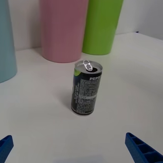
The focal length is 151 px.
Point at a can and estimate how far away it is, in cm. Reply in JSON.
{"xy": [87, 88], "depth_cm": 27.9}
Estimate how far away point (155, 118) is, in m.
0.327
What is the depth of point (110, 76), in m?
0.463
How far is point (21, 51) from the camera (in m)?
0.591
